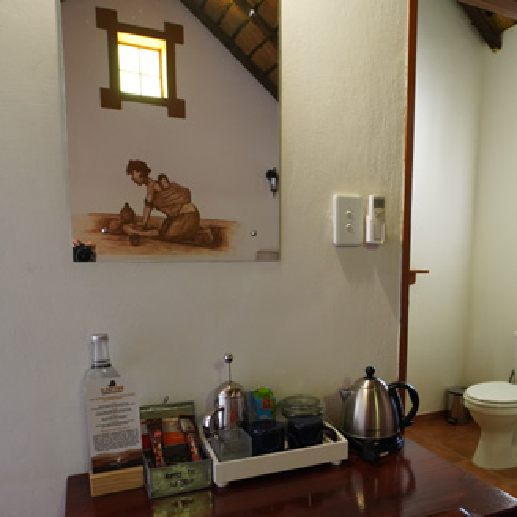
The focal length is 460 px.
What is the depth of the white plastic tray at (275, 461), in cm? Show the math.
Edges: (210, 459), (349, 449)
Real size ≈ 31.5 cm
Size in pixels = √((349 − 210)² + (459 − 449)²) = 139 px
Depth = focal length × real size ÷ size in pixels = 460 × 31.5 ÷ 139 = 104.2 cm
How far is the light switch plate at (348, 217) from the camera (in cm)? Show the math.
Edges: (348, 194), (347, 247)
Real size ≈ 14.0 cm
Size in pixels = √((348 − 347)² + (247 − 194)²) = 53 px
Depth = focal length × real size ÷ size in pixels = 460 × 14.0 ÷ 53 = 121.5 cm
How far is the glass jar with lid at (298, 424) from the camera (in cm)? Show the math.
Edges: (301, 394), (301, 447)
Real size ≈ 12.9 cm
Size in pixels = 447 − 394 = 53 px
Depth = focal length × real size ÷ size in pixels = 460 × 12.9 ÷ 53 = 112.0 cm
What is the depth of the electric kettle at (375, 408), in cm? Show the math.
Edges: (342, 404), (419, 404)
Real size ≈ 19.4 cm
Size in pixels = 419 − 342 = 77 px
Depth = focal length × real size ÷ size in pixels = 460 × 19.4 ÷ 77 = 115.9 cm
